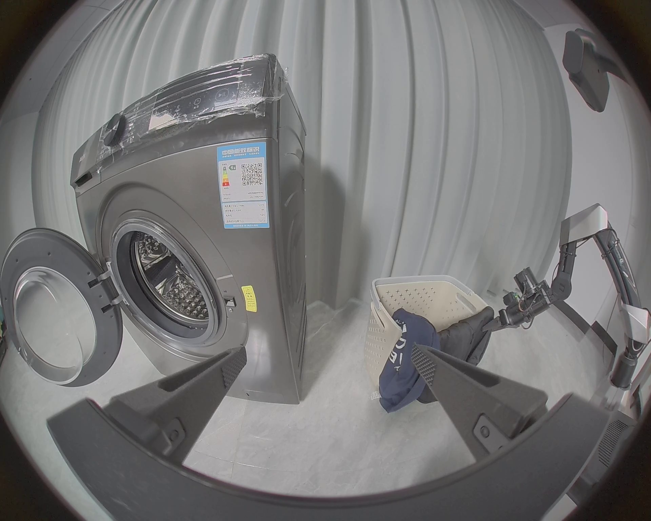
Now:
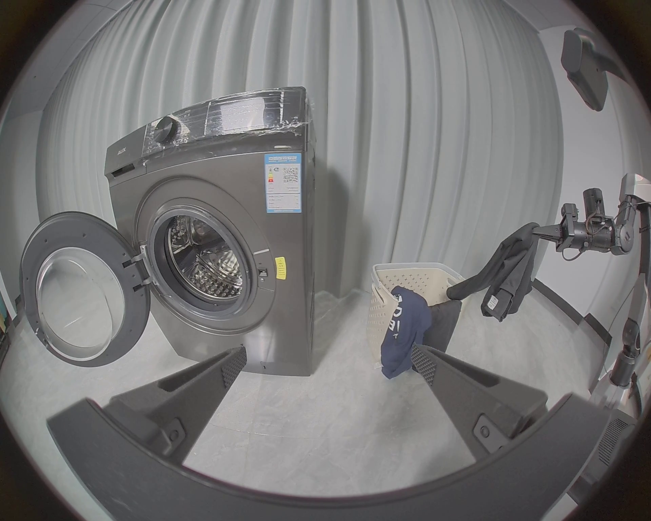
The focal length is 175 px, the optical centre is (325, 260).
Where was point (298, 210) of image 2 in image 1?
[265, 223]
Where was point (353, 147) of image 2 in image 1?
[350, 142]
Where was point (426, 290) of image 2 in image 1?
[432, 305]
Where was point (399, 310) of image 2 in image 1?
[402, 342]
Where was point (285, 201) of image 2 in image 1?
[246, 212]
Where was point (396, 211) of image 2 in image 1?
[399, 215]
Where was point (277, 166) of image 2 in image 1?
[233, 162]
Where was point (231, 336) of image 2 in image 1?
hidden
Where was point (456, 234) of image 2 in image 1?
[464, 240]
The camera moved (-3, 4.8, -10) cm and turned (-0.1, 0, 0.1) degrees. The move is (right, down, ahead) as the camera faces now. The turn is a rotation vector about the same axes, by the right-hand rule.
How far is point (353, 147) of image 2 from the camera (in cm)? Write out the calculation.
In image 1: (350, 142)
Lens distortion: too large to triangulate
Depth ~ 69.8 cm
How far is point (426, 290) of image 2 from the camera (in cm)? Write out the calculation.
In image 1: (432, 305)
Lens distortion: too large to triangulate
Depth ~ 78.7 cm
